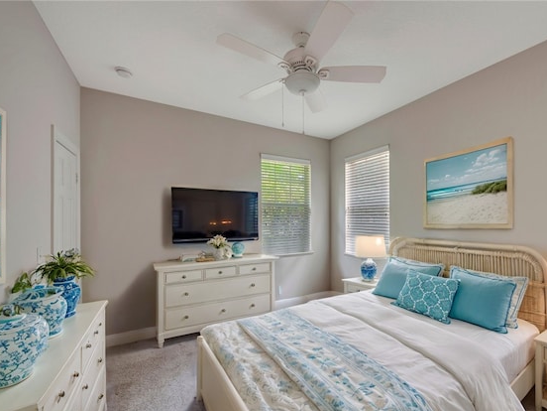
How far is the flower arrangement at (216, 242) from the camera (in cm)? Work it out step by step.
Edges: (206, 242), (228, 242)
Actual size ~ 28.0 cm
Size in pixels = 228 - 206 = 22 px
Focal length ~ 270 px
Depth = focal length * actual size / size in pixels = 270 * 28.0 / 22 = 343.6 cm
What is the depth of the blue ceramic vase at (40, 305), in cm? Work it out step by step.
Edges: (8, 302), (66, 302)
Actual size ~ 29.8 cm
Size in pixels = 66 - 8 = 58 px
Depth = focal length * actual size / size in pixels = 270 * 29.8 / 58 = 138.7 cm
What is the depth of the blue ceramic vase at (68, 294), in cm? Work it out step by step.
Edges: (58, 278), (72, 316)
Actual size ~ 25.3 cm
Size in pixels = sqrt((72 - 58)**2 + (316 - 278)**2) = 40 px
Depth = focal length * actual size / size in pixels = 270 * 25.3 / 40 = 170.8 cm
